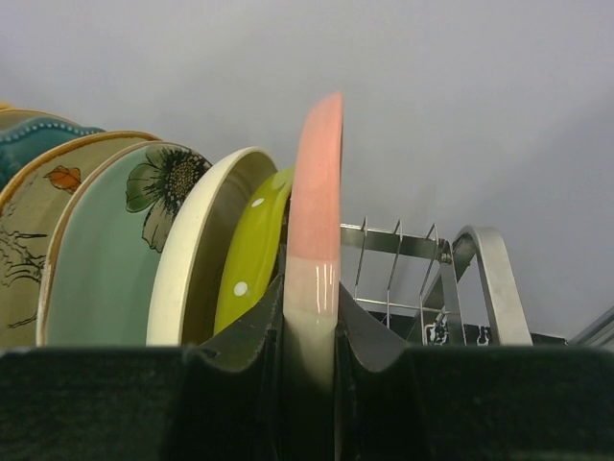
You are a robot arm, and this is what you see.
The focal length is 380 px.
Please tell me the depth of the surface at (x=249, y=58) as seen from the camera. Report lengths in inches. approx. 15.3in
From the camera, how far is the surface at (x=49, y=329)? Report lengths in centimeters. approx. 14.7cm
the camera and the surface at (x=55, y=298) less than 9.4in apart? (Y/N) Y
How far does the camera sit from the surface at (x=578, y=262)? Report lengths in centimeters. approx. 54.0cm
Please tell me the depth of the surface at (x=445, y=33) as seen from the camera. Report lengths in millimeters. approx. 349mm
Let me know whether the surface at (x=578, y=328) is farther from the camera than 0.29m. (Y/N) Y
